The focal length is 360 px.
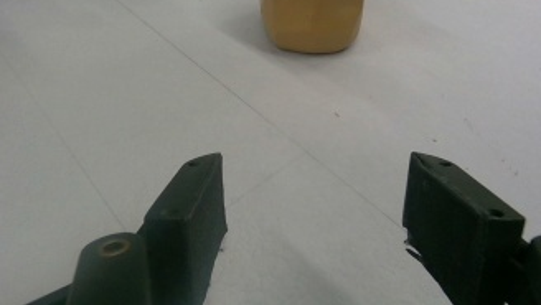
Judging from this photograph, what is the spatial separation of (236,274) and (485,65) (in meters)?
0.218

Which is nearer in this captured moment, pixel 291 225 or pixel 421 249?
pixel 421 249

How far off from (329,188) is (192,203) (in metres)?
0.109

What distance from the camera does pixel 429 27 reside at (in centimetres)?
27.4

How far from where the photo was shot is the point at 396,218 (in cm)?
16.3

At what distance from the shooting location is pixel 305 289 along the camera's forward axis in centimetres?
14.2

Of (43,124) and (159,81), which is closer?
(43,124)

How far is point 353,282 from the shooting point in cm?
14.4

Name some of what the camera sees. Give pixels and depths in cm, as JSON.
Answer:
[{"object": "cup", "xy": [314, 5], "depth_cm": 22.1}]

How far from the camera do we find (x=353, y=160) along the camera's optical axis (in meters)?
0.186

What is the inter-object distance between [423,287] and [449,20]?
22.6 cm

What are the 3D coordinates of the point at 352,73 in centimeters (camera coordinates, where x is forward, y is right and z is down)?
(23.5, 5.4, -5.2)

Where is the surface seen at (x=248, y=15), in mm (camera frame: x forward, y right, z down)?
(282, -17, -107)

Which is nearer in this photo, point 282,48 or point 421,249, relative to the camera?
point 421,249

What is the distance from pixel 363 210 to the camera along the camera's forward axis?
0.166 m

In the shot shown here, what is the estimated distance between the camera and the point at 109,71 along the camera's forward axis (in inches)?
9.25

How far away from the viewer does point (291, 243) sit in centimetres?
15.5

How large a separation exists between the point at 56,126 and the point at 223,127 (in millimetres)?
92
